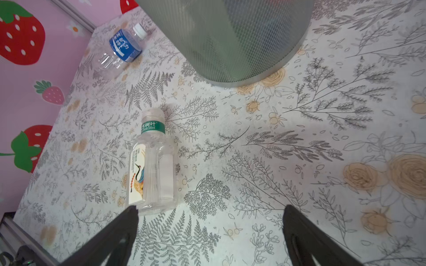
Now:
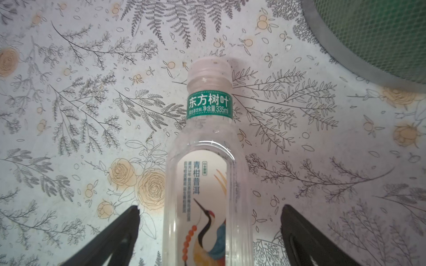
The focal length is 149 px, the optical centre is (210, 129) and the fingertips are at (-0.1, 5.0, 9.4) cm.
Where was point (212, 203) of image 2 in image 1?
[140, 162]
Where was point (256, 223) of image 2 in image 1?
[187, 183]
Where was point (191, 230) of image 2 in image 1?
[133, 175]
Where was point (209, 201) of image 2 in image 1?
[139, 162]
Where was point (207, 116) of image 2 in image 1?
[144, 132]
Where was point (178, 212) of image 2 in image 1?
[130, 171]
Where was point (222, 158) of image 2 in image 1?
[144, 144]
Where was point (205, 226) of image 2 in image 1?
[137, 172]
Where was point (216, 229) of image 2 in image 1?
[141, 171]
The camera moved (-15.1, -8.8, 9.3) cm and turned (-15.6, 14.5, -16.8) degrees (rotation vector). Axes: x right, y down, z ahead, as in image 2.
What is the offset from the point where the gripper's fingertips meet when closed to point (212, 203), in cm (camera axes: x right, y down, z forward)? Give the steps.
In image 1: (140, 162)
Lens distortion: small
Corrected for the turn = (140, 162) rotated by (15.6, -14.5, 16.8) degrees = (85, 92)
Shift in x = 85 - 212 = -127 px
Pixels from centre = 85 - 210 = -125 px
Depth = (focal length * move right - pixels from centre * move ahead) / shift = (149 * (-15.1) - (-125) * 9.3) / (-127) = (-2249.9 - (-1162.5)) / (-127) = -1087.4 / (-127) = 8.6 cm
Right of the camera ~ 0.1 cm
Down from the camera ~ 4.0 cm
Offset = (right, down, depth) - fingertips = (0.1, 4.0, 8.6) - (-0.1, 5.0, 9.4) = (0.2, -1.0, -0.8) cm
Would the fingertips close on that exact spot? maybe
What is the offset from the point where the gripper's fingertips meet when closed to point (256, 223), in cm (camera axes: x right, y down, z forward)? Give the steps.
In image 1: (187, 183)
Lens distortion: small
Corrected for the turn = (187, 183) rotated by (15.6, -14.5, 16.8) degrees = (139, 129)
Shift in x = 139 - 256 = -117 px
Pixels from centre = 139 - 210 = -71 px
Depth = (focal length * move right - pixels from centre * move ahead) / shift = (149 * (-15.1) - (-71) * 9.3) / (-117) = (-2249.9 - (-660.3)) / (-117) = -1589.6 / (-117) = 13.6 cm
Right of the camera ~ 4.2 cm
Down from the camera ~ 8.1 cm
Offset = (right, down, depth) - fingertips = (4.2, 8.1, 13.6) - (-0.1, 5.0, 9.4) = (4.3, 3.1, 4.2) cm
Would the fingertips close on that exact spot? no
